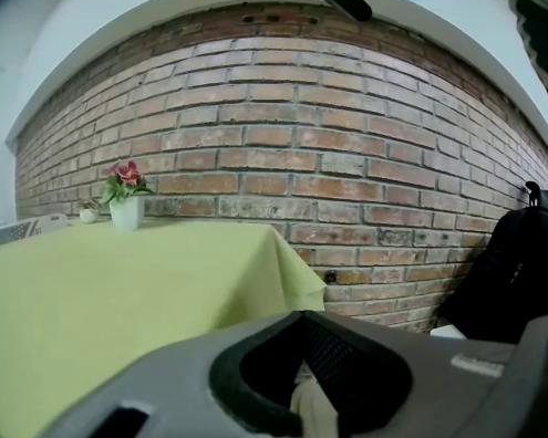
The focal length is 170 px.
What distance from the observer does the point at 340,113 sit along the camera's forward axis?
36.5 cm

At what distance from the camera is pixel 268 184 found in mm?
402

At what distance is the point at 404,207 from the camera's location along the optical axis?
1.239ft

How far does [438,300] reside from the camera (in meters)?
0.398

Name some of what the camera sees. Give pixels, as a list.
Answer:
- flower pot [126, 204]

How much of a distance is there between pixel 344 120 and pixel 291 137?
0.469 ft

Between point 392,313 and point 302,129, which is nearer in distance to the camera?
point 302,129

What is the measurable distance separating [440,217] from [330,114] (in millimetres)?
443

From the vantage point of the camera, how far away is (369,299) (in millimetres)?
417

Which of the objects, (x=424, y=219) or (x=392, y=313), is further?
(x=392, y=313)

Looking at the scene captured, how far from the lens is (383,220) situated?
1.268 feet

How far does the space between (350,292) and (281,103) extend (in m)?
0.539

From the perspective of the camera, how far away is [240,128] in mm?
392

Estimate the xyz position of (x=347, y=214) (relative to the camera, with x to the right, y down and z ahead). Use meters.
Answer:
(0.182, -0.014, 0.393)

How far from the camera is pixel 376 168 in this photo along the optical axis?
1.223 ft

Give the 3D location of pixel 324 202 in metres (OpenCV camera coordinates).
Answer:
(0.124, -0.040, 0.396)

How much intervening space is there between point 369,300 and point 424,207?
12.80 inches
